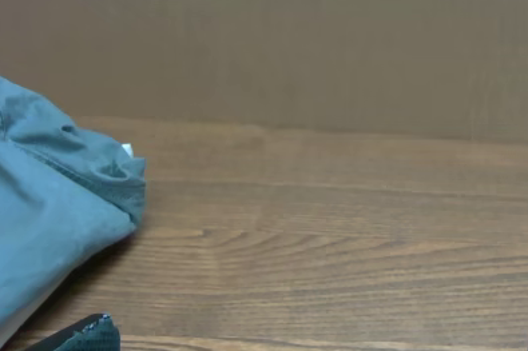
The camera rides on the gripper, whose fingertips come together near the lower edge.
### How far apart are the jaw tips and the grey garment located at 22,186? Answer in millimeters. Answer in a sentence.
The gap from the gripper tips to the grey garment located at 22,186 is around 287 millimeters.

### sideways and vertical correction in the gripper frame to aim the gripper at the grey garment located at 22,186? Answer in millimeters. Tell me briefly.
Move the gripper 207 millimeters left and 56 millimeters down.

